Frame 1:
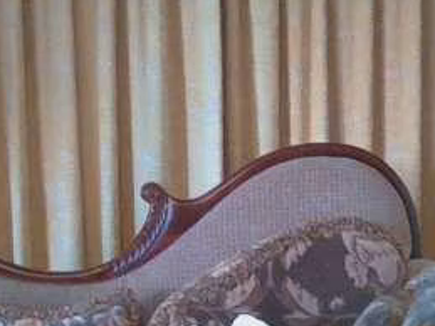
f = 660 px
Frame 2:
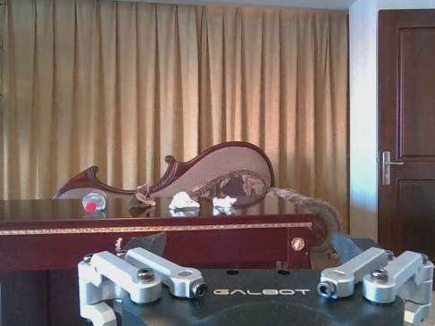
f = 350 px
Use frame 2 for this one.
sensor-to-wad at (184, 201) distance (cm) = 121
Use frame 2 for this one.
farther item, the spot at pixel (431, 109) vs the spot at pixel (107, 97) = spot at pixel (107, 97)
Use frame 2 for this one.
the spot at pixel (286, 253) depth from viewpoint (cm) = 113
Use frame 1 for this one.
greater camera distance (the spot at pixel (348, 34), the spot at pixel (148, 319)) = spot at pixel (348, 34)
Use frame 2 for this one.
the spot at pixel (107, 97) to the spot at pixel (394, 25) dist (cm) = 240
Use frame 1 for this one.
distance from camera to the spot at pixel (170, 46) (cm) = 254
